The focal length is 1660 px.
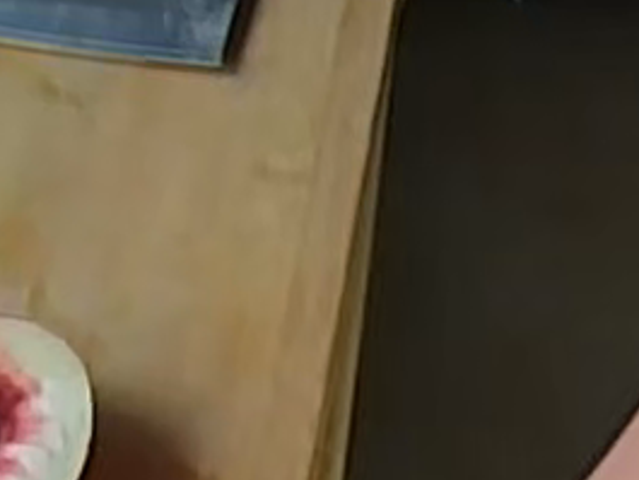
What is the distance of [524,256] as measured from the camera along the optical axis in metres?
1.30

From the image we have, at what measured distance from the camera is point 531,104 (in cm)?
123.7

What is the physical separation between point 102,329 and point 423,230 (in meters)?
0.74

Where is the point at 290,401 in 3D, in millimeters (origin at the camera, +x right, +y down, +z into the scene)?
(-9, 52, 535)

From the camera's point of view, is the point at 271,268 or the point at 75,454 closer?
the point at 75,454

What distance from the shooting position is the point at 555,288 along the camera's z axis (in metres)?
1.32

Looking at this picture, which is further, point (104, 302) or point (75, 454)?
point (104, 302)

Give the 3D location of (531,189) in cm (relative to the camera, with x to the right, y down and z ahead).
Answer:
(16.5, -3.9, 128.0)

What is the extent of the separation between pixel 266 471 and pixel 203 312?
56 millimetres

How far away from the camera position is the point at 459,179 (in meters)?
1.25

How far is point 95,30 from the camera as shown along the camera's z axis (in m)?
0.57

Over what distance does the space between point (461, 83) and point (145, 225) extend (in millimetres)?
684

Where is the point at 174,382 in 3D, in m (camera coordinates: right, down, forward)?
(-0.046, 0.045, 0.533)

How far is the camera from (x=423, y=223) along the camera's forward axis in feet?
4.13

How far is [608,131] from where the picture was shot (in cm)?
127.4

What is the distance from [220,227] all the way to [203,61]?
2.41 inches

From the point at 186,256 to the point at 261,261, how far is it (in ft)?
0.08

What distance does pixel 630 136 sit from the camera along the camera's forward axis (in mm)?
1284

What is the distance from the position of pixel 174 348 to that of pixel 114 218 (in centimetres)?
4.9

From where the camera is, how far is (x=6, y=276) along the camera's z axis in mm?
543

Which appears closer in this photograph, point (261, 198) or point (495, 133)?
point (261, 198)

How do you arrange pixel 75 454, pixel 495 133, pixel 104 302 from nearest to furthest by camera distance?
pixel 75 454, pixel 104 302, pixel 495 133

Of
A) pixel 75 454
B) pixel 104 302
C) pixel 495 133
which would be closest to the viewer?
pixel 75 454
